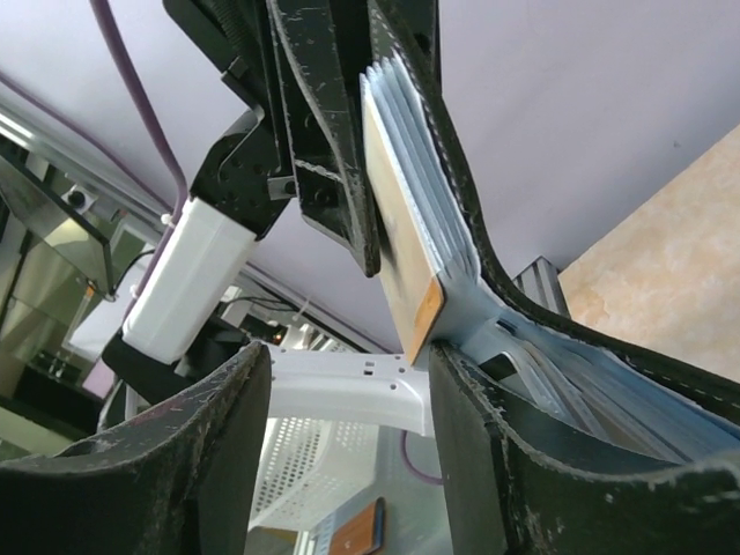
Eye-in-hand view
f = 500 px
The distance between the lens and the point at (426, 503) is 61.2 centimeters.
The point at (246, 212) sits 32.7 centimeters from the camera.
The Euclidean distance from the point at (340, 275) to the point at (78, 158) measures 40.4 centimeters.
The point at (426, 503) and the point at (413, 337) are 53.9 centimeters apart.
